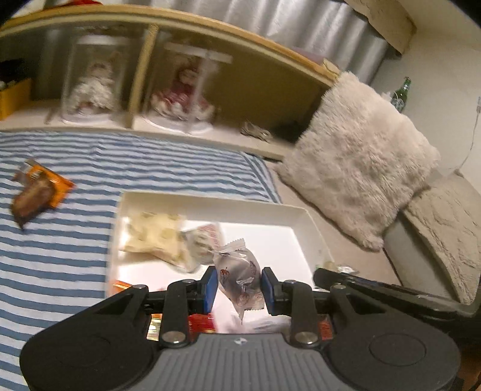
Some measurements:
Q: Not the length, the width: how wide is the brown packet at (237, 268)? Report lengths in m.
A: 0.029
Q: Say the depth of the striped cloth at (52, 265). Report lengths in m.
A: 0.205
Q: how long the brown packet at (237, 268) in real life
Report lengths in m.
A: 0.047
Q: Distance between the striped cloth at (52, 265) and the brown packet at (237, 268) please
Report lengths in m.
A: 0.245
